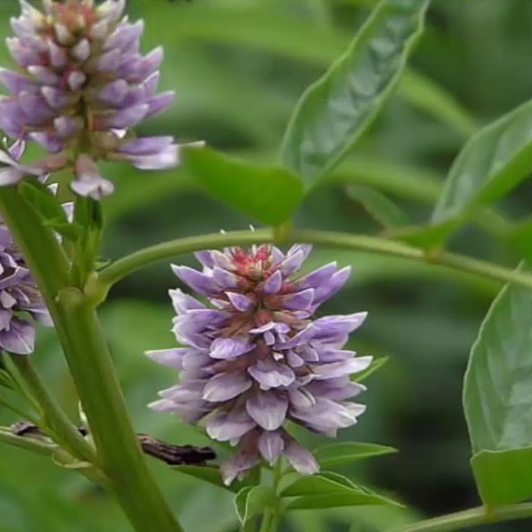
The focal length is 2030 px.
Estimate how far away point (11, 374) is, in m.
0.32
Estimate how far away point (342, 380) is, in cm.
32.2
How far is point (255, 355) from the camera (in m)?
0.32
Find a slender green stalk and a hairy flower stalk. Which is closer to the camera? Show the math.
Slender green stalk: pixel (312, 236), depth ≈ 28.1 cm
Hairy flower stalk: pixel (262, 355), depth ≈ 31.9 cm
Compare the depths: 28.1 < 31.9
Closer: slender green stalk
